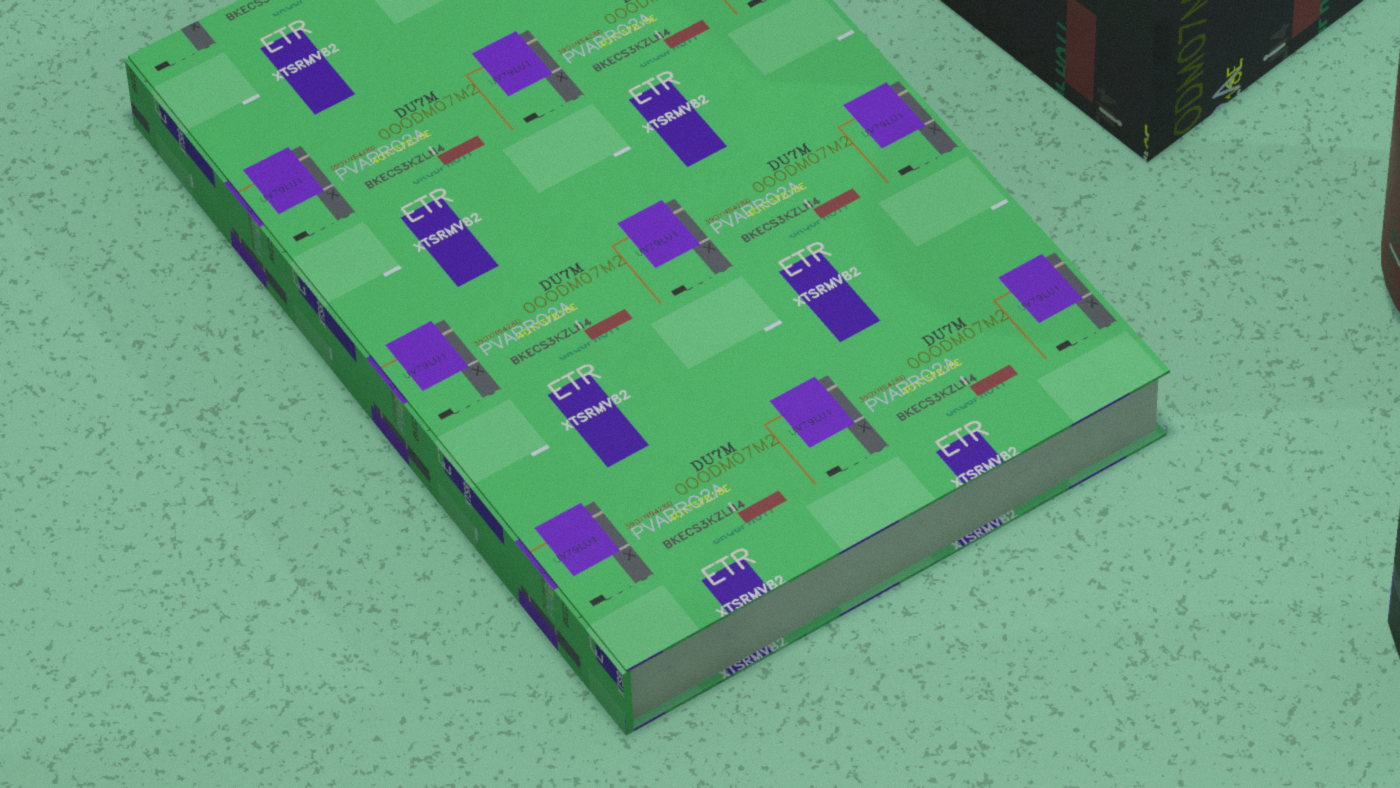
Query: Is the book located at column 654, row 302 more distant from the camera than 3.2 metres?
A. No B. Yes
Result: A
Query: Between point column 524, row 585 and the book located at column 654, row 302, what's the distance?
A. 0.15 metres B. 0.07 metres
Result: B
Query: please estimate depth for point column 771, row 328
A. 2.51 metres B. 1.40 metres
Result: B
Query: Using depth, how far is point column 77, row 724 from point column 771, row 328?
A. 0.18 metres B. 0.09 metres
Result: A
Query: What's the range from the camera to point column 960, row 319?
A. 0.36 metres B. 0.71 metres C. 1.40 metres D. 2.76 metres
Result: C
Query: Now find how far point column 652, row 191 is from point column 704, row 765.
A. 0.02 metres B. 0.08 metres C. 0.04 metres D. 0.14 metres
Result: D
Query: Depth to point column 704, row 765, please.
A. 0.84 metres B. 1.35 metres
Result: B
